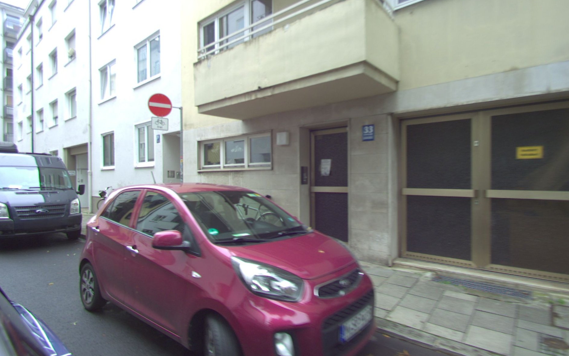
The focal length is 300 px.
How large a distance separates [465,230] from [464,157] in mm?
1002

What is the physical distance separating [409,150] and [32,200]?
8.21m

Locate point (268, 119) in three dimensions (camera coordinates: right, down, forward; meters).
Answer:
(-0.33, -1.18, 6.28)

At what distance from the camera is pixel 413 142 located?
4.71 metres

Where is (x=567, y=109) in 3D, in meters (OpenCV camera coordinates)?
(3.47, -0.82, 3.76)

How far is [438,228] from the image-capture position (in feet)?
14.7

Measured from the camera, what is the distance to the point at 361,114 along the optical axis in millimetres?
4957

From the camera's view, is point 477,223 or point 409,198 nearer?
point 477,223

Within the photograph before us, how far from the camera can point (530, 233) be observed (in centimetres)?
383

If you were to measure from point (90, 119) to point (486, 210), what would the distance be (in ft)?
49.8

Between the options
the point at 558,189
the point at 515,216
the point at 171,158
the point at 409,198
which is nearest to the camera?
the point at 558,189

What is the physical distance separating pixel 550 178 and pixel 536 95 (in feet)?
3.35

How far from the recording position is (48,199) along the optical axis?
23.8 ft

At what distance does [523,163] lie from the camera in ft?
12.8

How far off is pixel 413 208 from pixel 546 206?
1.55 metres

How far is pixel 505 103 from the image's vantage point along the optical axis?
3.99m

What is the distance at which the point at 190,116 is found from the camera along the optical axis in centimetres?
800

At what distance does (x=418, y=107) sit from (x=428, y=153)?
0.70 m

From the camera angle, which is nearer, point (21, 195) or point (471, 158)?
point (471, 158)

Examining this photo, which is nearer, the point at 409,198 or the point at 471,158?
the point at 471,158

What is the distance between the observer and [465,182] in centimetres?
427

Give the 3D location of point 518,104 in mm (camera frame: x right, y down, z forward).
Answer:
(2979, -910, 3889)

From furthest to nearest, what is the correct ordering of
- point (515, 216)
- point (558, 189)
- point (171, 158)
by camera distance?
1. point (171, 158)
2. point (515, 216)
3. point (558, 189)
